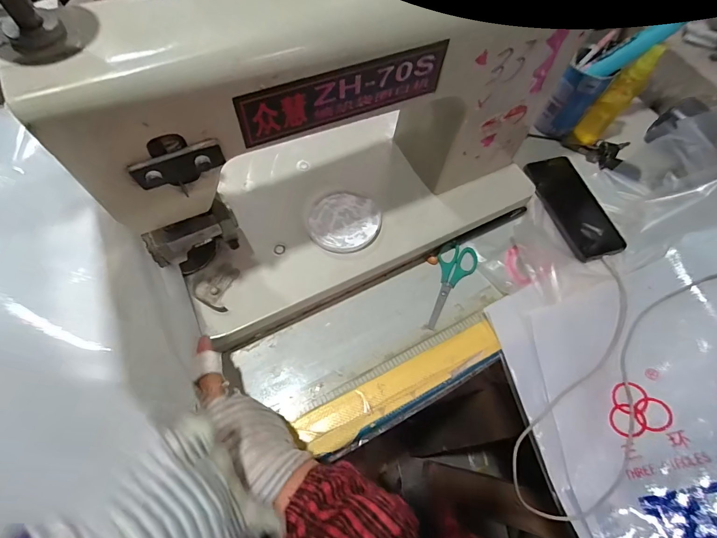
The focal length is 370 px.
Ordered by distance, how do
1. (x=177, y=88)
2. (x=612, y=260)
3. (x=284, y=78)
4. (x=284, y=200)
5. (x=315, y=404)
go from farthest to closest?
(x=612, y=260), (x=284, y=200), (x=315, y=404), (x=284, y=78), (x=177, y=88)

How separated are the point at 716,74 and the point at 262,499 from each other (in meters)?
0.87

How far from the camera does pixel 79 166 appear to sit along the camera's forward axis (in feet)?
0.74

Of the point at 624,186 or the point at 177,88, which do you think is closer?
the point at 177,88

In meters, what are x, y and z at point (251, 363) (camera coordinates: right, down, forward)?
(-0.122, 0.108, 0.424)

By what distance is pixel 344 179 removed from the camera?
47.7 cm

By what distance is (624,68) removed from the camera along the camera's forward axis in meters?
0.52

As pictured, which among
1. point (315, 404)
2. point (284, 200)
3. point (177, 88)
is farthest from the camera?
point (284, 200)

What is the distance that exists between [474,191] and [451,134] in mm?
108

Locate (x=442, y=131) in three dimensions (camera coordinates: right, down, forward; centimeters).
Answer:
(9.3, -15.2, 41.1)

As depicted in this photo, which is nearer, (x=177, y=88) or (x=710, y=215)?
(x=177, y=88)

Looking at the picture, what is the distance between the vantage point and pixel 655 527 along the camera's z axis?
428 mm

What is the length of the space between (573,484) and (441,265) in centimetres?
32.0

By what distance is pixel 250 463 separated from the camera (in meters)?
0.28

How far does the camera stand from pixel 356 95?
0.914 feet

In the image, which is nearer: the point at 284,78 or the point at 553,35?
the point at 284,78

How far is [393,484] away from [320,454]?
2.583 ft

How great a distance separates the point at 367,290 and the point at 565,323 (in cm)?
24.9

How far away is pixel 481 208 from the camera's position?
0.48 meters

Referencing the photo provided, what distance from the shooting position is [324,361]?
16.93 inches

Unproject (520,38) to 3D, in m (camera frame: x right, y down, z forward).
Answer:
(0.135, -0.192, 0.309)

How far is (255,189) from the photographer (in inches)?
18.26

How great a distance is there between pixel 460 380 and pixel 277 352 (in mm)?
218
